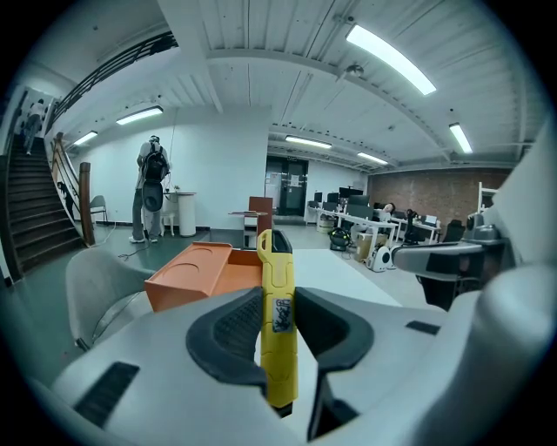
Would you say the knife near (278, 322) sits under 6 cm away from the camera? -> No
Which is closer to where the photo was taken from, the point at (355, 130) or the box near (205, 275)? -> box near (205, 275)
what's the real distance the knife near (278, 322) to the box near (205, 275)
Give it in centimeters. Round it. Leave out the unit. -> 23
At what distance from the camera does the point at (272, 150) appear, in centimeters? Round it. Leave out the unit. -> 419
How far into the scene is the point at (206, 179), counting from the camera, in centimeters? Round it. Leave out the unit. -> 236
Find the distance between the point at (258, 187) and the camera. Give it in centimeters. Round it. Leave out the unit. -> 262
